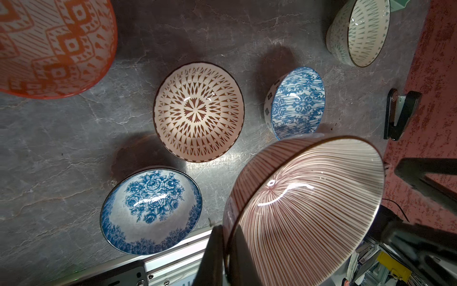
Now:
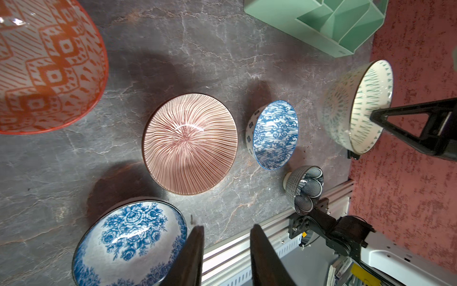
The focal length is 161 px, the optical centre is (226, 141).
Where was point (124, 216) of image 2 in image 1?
[144, 183]
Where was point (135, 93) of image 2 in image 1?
[148, 62]
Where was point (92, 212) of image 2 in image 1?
[116, 178]
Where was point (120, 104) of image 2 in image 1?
[135, 75]
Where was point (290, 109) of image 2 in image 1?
[316, 77]
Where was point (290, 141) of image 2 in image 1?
[315, 115]
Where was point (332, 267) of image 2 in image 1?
[355, 252]
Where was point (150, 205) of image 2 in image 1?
[168, 175]
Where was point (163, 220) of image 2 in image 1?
[181, 190]
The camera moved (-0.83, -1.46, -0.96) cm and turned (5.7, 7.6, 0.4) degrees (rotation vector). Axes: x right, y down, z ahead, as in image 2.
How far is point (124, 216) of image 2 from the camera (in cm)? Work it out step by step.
In image 1: (144, 183)
Lens distortion: small, but non-square pixels can throw off triangulation
Depth by eye ≈ 21.7 cm
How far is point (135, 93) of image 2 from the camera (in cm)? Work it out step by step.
In image 1: (148, 62)
Lens distortion: small, but non-square pixels can throw off triangulation
Depth by eye ≈ 20.9 cm
